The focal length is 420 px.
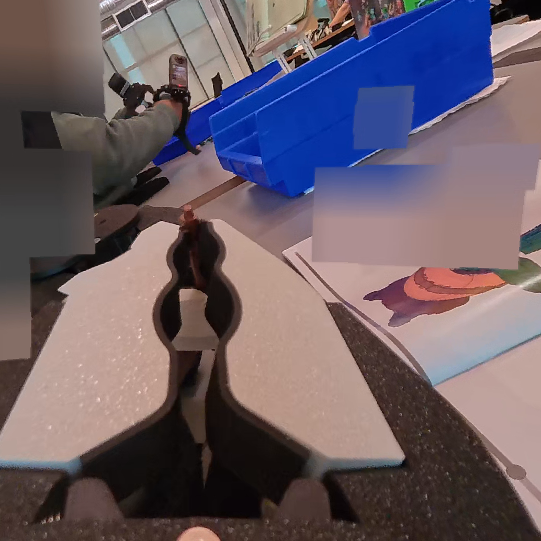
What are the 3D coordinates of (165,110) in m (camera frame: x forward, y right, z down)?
(0.874, -0.236, -0.343)

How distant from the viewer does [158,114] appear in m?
0.854

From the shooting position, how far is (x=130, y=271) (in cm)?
9.9

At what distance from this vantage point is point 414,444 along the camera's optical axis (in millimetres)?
71

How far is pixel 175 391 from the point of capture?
0.072 metres

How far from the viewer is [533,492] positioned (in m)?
0.143

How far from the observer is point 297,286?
10.2 centimetres

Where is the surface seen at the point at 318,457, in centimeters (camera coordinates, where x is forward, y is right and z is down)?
(6.6, 0.6, 2.8)

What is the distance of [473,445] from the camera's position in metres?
0.072

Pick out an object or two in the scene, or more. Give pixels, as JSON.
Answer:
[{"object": "floor lamp", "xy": [224, 8]}]

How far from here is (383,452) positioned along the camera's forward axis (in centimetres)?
6.9
